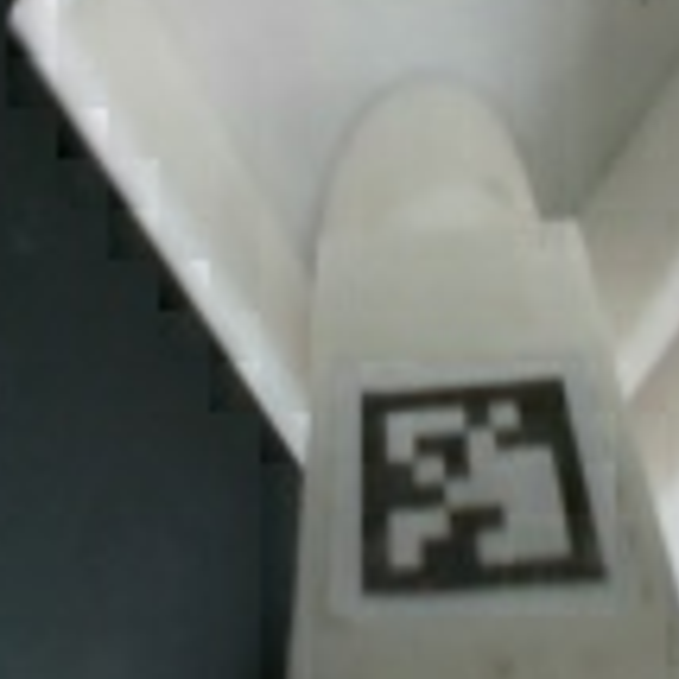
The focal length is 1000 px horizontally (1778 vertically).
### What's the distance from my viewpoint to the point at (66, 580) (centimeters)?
16.1 cm

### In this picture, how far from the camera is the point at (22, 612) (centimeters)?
16.2 cm

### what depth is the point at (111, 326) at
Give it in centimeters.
15.2 cm

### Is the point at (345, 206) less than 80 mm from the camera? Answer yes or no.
no

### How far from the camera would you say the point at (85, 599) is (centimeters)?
16.2 cm

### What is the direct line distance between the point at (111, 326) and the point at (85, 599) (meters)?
0.027 m

